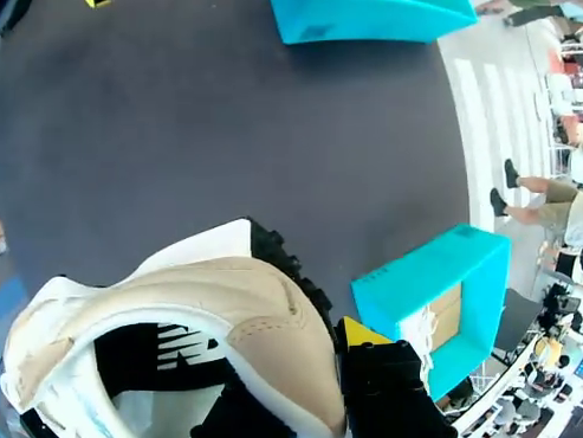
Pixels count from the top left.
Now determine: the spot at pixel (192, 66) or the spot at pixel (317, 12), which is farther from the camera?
The spot at pixel (192, 66).
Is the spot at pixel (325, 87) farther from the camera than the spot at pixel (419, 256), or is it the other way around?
The spot at pixel (419, 256).
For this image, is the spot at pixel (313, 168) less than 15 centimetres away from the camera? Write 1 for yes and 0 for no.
0
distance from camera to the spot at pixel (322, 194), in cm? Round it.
38 centimetres.
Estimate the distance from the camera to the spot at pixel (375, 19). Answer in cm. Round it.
25 centimetres.
